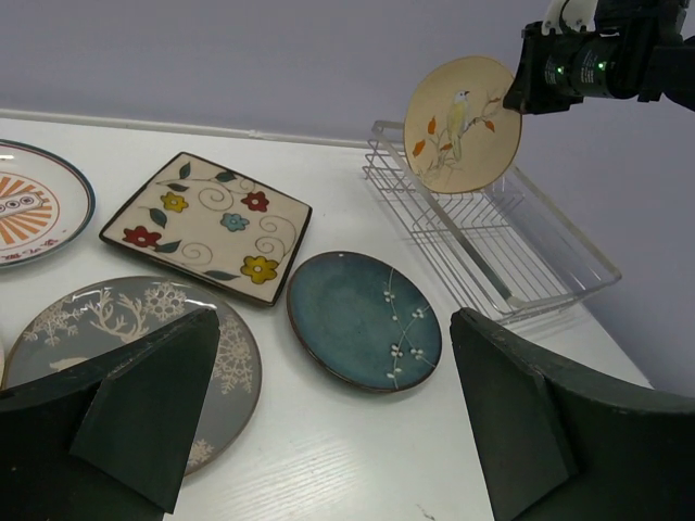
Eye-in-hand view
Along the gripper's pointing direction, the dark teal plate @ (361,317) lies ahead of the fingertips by 0.215 metres.
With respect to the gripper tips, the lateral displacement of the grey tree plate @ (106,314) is 0.234 metres to the left.
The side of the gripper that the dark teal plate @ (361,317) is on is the right.
